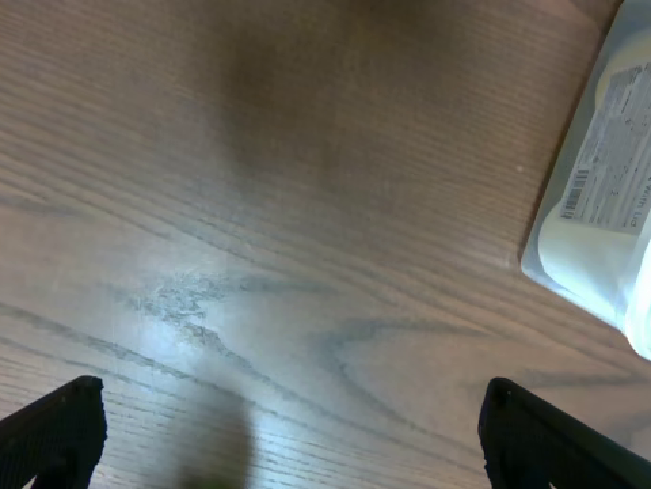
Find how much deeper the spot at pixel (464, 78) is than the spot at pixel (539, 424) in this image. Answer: 17.1 centimeters.
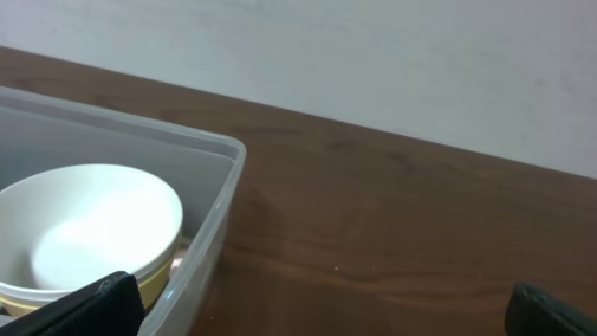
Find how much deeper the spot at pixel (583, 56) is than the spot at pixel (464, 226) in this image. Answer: 9.2 centimeters.
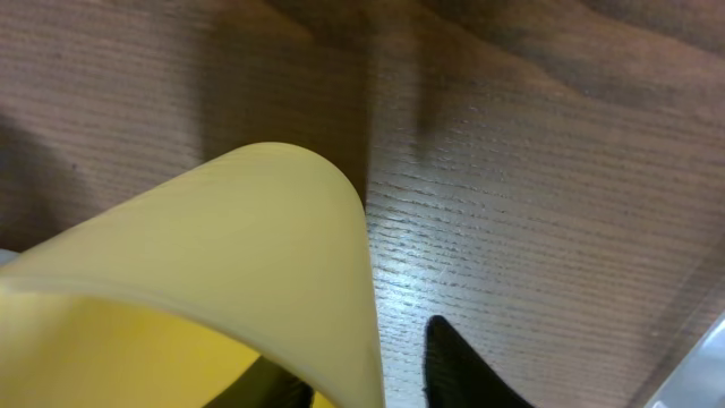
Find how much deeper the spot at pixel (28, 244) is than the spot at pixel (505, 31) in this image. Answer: 4.4 centimeters.
